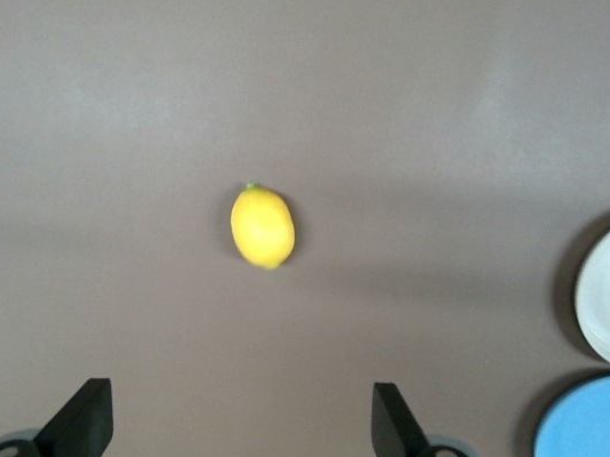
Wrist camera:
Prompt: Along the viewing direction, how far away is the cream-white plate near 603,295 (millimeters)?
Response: The depth is 486 millimeters.

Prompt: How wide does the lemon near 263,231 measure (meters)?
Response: Maybe 0.073 meters.

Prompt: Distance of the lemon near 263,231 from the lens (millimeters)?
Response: Approximately 464 millimeters.

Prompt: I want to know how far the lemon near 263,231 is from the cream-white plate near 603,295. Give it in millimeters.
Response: roughly 384 millimeters

